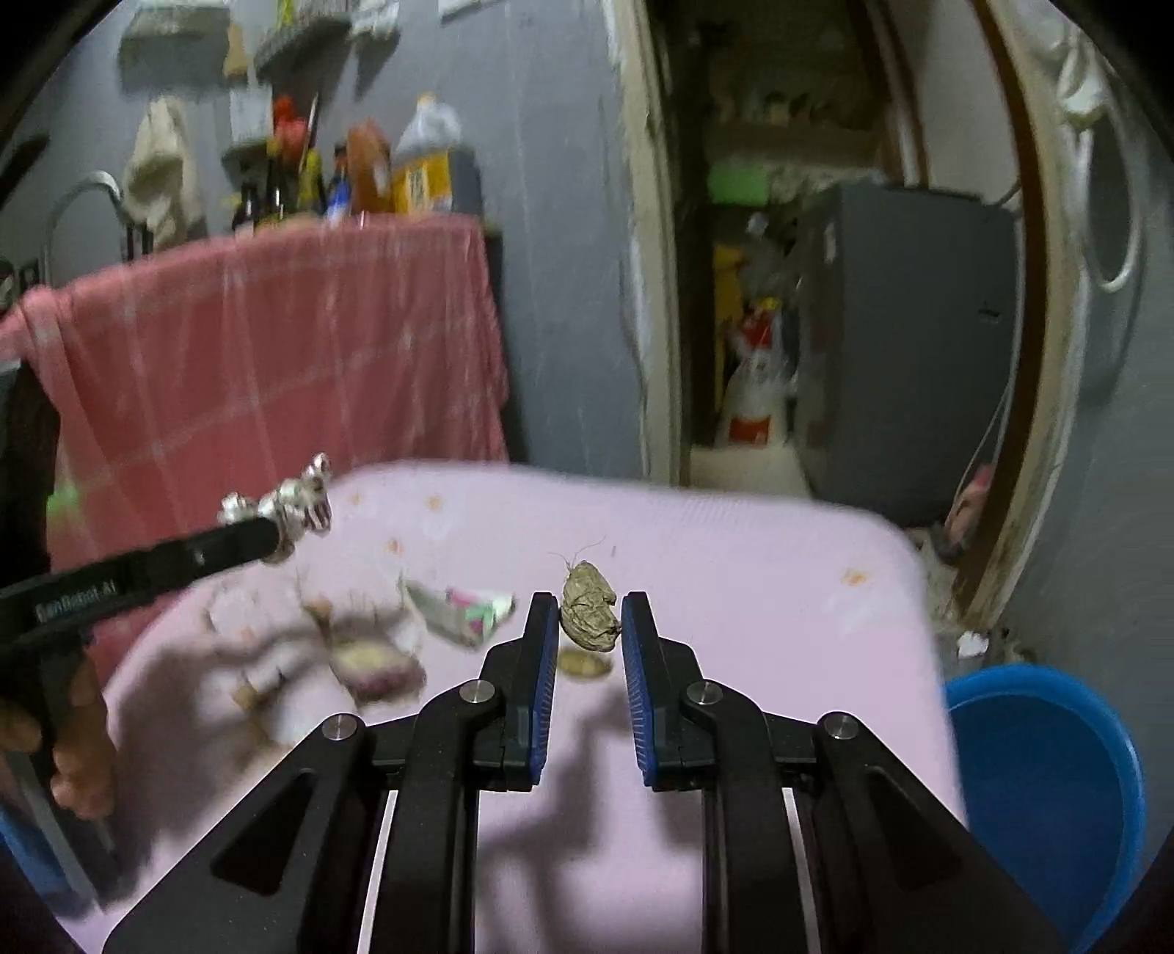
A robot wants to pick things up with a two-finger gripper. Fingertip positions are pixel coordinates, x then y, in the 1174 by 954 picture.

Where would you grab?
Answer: [[327, 642], [432, 702]]

